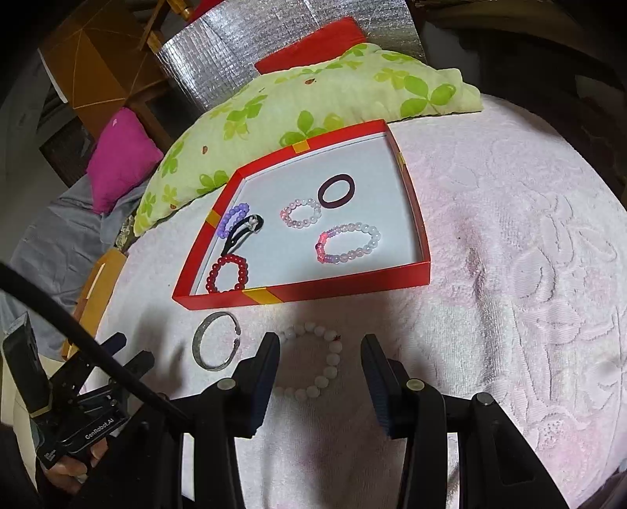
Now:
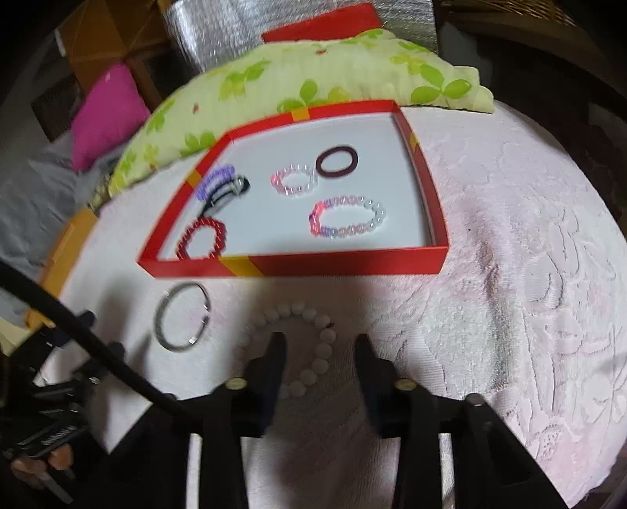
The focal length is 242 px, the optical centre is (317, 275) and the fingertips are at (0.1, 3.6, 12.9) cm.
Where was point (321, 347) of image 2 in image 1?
[330, 357]
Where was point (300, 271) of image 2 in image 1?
[310, 295]
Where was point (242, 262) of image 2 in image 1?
[263, 291]
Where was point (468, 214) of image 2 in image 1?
[458, 223]
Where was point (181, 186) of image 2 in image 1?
[203, 226]
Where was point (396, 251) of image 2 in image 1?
[389, 269]
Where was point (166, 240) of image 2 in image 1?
[196, 277]
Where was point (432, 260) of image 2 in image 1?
[421, 273]
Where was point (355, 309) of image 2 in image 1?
[357, 323]
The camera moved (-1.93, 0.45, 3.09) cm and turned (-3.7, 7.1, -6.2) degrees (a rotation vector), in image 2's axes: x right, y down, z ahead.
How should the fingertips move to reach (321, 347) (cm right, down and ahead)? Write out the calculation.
In image 1: (330, 357)
Lens distortion: small
With the camera's turn undone = (330, 357) rotated by (3.7, -7.1, 6.2) degrees = (292, 339)
Disparity in x = 292 - 321 = -29 px
Pixels from centre = 292 - 317 = -25 px
Depth = (focal length × move right - pixels from centre × move ahead) / disparity = (242 × (-1.93) - (-25) × 3.09) / (-29) = (-467.06 - (-77.25)) / (-29) = -389.81 / (-29) = 13.4 cm
Right of the camera = (x - centre x) × depth / focal length = (321 - 317) × 13.4 / 242 = 0.2 cm
Down from the camera = (y - centre y) × depth / focal length = (347 - 275) × 13.4 / 242 = 4.0 cm
From the fingertips = (right, down, depth) - fingertips = (0.2, 4.0, 13.4) - (0.1, 3.6, 12.9) = (0.1, 0.4, 0.5) cm
Between the fingers? yes
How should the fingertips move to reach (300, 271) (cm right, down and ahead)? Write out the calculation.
In image 1: (310, 295)
Lens distortion: small
With the camera's turn undone = (310, 295) rotated by (3.7, -7.1, 6.2) degrees = (279, 277)
Disparity in x = 279 - 300 = -21 px
Pixels from centre = 279 - 317 = -38 px
Depth = (focal length × move right - pixels from centre × move ahead) / disparity = (242 × (-1.93) - (-38) × 3.09) / (-21) = (-467.06 - (-117.42)) / (-21) = -349.64 / (-21) = 16.6 cm
Right of the camera = (x - centre x) × depth / focal length = (300 - 317) × 16.6 / 242 = -1.2 cm
Down from the camera = (y - centre y) × depth / focal length = (271 - 275) × 16.6 / 242 = -0.3 cm
From the fingertips = (right, down, depth) - fingertips = (-1.2, -0.3, 16.6) - (0.1, 3.6, 12.9) = (-1.3, -3.9, 3.7) cm
Between the fingers? no
